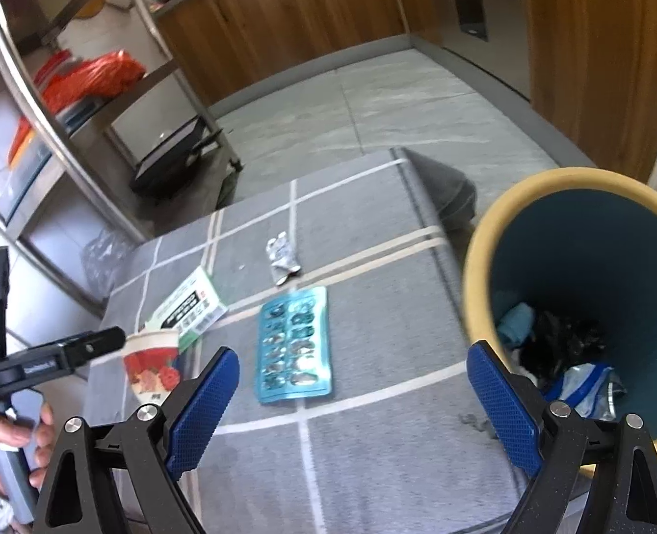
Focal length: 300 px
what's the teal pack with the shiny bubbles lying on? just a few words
a grey checked cloth

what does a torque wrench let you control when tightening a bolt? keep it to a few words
how tightly it's turned

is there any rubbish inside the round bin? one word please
yes

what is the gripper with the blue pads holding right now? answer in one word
nothing

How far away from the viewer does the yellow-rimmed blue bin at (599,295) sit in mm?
It's about 257 mm away.

